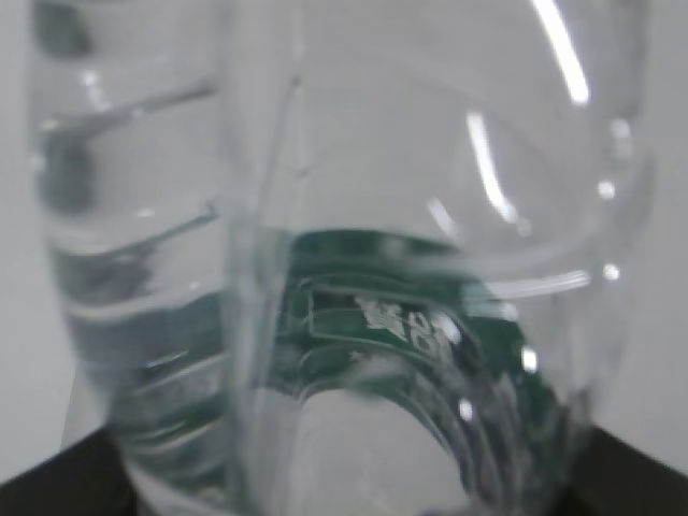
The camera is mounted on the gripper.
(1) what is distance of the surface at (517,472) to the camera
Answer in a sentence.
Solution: It's roughly 79 millimeters from the lens.
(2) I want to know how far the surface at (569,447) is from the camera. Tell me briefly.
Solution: Depth: 74 millimeters.
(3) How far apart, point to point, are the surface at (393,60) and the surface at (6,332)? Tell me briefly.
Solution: Around 296 millimeters, point to point.
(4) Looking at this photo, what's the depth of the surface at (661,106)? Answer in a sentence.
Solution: It's roughly 338 millimeters from the lens.
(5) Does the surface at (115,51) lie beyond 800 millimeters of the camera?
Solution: No
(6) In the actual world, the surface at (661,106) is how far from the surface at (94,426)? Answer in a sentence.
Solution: My estimate is 455 millimeters.
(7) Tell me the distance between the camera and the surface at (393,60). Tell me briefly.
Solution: Roughly 334 millimeters.
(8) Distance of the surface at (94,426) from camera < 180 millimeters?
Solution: No
